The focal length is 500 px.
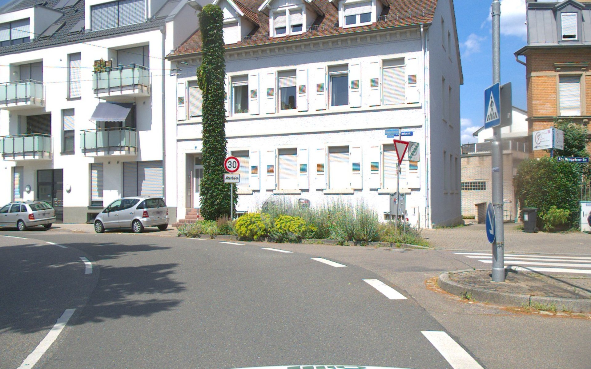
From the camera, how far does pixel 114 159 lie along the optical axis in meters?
27.7

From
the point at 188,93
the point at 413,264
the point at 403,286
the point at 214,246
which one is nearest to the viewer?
the point at 403,286

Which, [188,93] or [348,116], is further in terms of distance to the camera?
[188,93]

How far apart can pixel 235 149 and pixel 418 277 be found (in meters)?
17.5

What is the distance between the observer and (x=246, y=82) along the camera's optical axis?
24825 millimetres

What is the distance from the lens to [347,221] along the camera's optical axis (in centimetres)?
1516

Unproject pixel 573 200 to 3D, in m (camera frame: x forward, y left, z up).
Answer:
(19.41, -10.67, -0.72)

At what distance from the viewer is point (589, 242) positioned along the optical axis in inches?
606

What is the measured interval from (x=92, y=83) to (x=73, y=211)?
7144mm

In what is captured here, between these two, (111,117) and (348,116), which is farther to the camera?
(111,117)

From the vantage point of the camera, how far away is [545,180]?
19511mm

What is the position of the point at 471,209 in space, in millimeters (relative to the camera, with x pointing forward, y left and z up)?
(44487, -15347, -2355)

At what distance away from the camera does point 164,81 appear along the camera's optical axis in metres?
26.4

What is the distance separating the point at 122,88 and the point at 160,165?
439 cm

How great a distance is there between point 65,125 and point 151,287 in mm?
25002

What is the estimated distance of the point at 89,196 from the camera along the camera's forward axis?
28410 millimetres

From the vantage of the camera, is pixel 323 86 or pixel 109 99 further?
pixel 109 99

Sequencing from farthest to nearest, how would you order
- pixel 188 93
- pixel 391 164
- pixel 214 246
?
1. pixel 188 93
2. pixel 391 164
3. pixel 214 246

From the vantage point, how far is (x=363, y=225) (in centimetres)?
1478

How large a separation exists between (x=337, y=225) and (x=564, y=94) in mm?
14796

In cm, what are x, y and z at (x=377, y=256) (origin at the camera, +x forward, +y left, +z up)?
(1147, -178, -165)

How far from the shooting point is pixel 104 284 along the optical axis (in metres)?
8.19

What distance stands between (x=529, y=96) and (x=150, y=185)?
19.7 m
